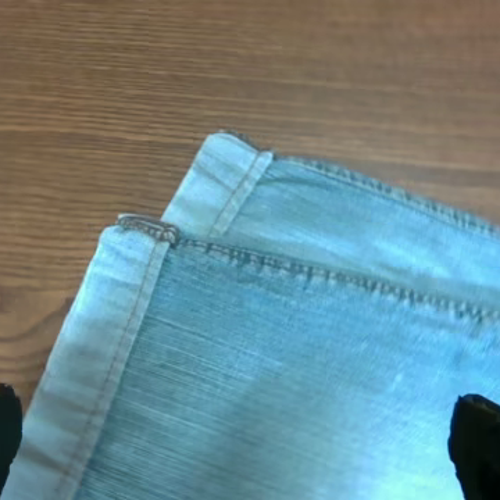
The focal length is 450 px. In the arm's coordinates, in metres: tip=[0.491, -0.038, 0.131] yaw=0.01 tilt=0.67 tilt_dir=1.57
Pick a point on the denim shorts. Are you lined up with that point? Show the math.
Denim shorts: at (295, 314)
Spot straight below the gripper: (234, 374)
Offset right in the image ≈ 0.031 m
Offset up in the image ≈ 0.030 m
Image right, in the arm's axes = (cos(yaw), sin(yaw)) = (cos(0.01), sin(0.01)) = (1.000, 0.010)
Image up, in the arm's axes = (-sin(yaw), cos(yaw)) = (-0.010, 1.000)
Move = offset right × image right + offset up × image up = 0.031 × (1.000, 0.010) + 0.030 × (-0.010, 1.000) = (0.031, 0.030) m
Goal = tip + move = (0.491, -0.038) + (0.031, 0.030) = (0.522, -0.008) m
Length of the move = √(0.031² + 0.030²) = 0.043 m
Lined up (within 0.02 m)? 0.043 ≥ 0.02, so no
